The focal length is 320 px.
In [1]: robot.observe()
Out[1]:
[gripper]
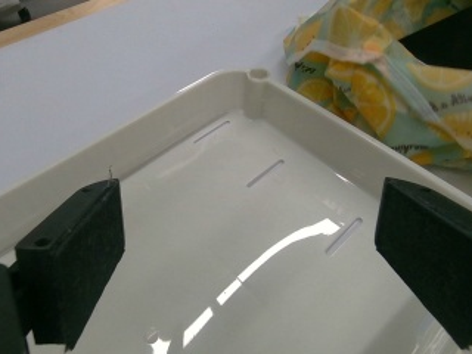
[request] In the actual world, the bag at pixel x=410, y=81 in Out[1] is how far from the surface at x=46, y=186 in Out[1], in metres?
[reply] 0.214
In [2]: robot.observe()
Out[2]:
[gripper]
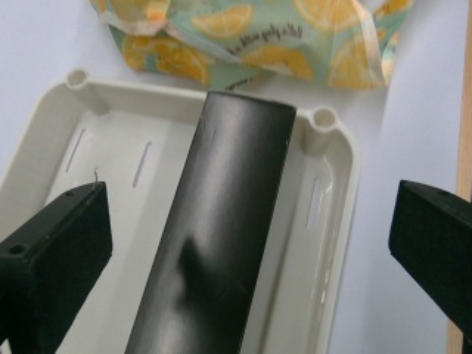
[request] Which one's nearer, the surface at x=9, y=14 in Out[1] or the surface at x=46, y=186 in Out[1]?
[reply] surface at x=46, y=186 in Out[1]
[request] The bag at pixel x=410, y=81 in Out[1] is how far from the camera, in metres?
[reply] 0.179
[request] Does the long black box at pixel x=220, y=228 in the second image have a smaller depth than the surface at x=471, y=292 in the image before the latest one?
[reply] no
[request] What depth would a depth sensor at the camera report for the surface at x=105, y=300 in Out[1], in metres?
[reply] 0.167
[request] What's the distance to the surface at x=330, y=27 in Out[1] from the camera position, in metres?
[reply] 0.200
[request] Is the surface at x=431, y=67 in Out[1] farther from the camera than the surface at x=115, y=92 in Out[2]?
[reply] no
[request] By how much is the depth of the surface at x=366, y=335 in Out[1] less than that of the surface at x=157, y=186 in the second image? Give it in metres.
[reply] 0.057
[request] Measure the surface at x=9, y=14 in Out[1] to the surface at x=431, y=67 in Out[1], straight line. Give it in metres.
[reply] 1.863
